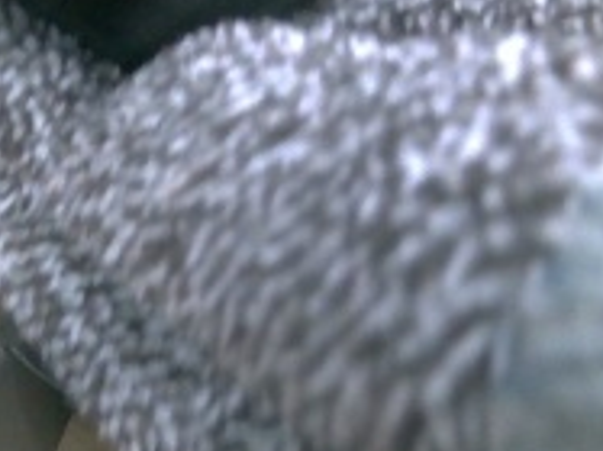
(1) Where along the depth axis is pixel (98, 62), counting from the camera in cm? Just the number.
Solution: 6.6
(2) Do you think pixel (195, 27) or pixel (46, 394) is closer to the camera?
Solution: pixel (195, 27)
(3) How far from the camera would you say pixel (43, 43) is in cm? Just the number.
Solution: 6.4
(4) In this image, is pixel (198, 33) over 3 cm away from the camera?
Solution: yes
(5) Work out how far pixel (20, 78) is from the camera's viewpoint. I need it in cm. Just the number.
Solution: 6.3
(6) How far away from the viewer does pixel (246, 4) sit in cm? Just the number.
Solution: 6.1
